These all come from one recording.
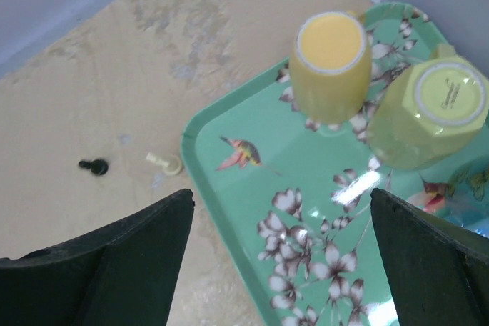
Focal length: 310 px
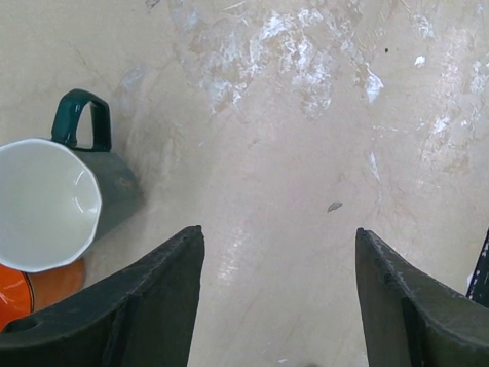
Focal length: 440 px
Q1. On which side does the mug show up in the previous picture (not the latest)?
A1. right

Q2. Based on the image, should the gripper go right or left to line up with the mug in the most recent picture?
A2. left

